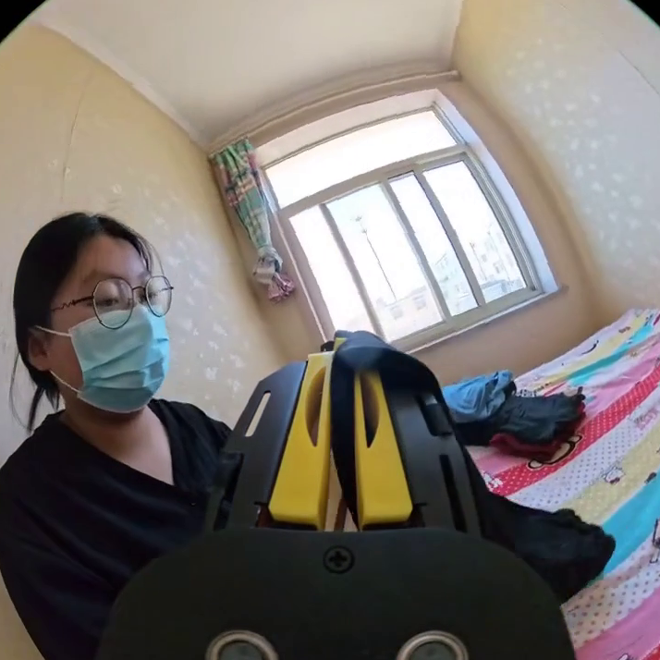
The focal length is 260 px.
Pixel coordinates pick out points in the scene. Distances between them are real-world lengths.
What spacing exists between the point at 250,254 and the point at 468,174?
167.8cm

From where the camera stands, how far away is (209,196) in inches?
57.03

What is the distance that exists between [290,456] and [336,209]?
189.8cm

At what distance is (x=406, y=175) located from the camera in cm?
166.0

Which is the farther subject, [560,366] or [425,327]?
[425,327]

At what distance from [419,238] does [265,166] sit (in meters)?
1.37

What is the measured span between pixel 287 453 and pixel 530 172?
215.2 cm

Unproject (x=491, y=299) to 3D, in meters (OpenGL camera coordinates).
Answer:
(1.084, 0.233, -1.545)

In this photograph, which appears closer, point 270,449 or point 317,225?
point 270,449

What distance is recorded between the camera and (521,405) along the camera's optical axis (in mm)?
650

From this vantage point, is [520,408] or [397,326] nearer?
[520,408]

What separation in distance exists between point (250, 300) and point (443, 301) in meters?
1.20

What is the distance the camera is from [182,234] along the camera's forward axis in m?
1.03

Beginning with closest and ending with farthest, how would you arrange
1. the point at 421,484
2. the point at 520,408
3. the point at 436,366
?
the point at 421,484, the point at 520,408, the point at 436,366

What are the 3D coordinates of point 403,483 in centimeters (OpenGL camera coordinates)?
(2.0, -4.1, -6.0)

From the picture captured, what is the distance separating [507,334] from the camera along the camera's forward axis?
1333mm

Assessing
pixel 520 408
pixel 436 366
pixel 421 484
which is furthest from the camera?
pixel 436 366

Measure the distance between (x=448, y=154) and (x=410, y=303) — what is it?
3.994 ft

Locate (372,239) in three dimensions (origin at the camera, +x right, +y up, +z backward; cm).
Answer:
(28.0, 61.2, -168.9)

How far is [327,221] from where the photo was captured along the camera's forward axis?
1743 mm

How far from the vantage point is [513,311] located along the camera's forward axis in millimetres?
1335

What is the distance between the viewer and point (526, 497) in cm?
38.1

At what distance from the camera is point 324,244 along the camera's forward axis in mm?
1741
